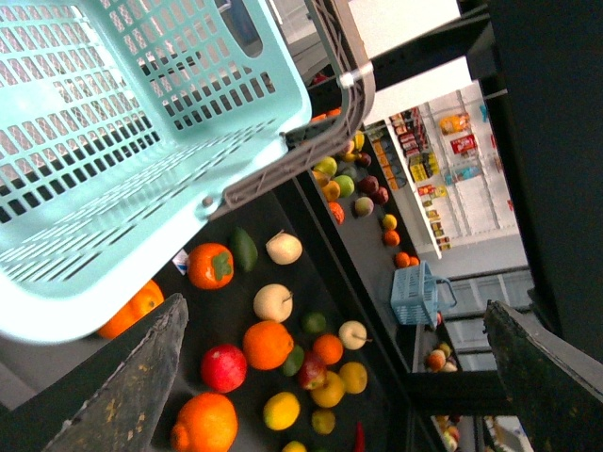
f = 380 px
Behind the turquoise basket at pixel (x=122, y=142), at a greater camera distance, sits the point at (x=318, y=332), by 609 mm.
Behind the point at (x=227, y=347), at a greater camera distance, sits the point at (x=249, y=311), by 152 mm.
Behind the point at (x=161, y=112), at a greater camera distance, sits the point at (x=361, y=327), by 654 mm.
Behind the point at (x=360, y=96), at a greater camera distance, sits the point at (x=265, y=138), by 102 mm.
